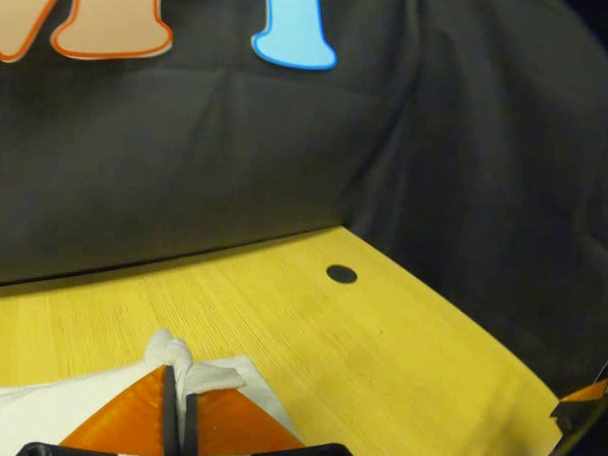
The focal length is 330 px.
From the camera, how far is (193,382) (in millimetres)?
116

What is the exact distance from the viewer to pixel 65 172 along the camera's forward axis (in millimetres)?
271

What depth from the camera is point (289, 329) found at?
0.383 metres

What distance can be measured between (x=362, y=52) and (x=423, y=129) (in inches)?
11.29

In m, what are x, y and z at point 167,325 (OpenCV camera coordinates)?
(-0.154, 0.133, 0.335)

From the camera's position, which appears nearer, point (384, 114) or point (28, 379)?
point (28, 379)

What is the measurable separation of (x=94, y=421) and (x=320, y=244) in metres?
0.543

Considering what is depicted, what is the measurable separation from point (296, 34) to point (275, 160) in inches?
8.58

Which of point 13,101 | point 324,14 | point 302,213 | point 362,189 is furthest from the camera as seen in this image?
point 362,189

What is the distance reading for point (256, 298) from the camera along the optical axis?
16.65 inches

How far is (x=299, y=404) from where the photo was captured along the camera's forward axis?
0.281 meters

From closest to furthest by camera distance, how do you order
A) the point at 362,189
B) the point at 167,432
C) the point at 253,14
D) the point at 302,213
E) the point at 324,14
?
the point at 167,432, the point at 253,14, the point at 324,14, the point at 302,213, the point at 362,189

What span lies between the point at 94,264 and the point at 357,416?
39.5 centimetres

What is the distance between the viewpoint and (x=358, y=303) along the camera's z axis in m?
0.465

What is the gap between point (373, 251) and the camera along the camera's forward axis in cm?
62.4

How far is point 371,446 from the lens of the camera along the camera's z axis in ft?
0.811

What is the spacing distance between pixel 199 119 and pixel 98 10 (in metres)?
0.194

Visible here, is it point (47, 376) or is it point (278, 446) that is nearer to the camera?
point (278, 446)

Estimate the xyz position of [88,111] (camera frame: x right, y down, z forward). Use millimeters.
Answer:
(-211, -144, 256)

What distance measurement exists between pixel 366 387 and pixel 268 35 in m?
0.494

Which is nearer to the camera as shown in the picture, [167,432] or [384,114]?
[167,432]

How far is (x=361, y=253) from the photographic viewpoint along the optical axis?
60.8 cm

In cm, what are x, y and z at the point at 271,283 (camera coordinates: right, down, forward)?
(-4.5, 9.2, 46.2)
